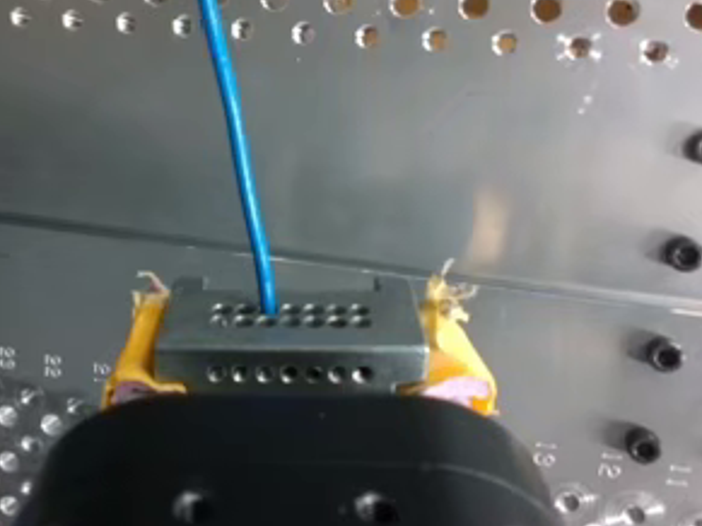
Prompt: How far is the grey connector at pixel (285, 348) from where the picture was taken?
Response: 4.3 inches

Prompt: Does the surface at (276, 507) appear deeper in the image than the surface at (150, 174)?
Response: no

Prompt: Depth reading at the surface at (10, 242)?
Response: 10.5 inches

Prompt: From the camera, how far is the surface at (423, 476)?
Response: 3.1 inches

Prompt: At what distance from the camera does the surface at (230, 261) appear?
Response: 10.0 inches

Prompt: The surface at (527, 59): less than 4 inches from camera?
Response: no

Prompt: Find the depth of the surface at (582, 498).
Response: 10.2 inches

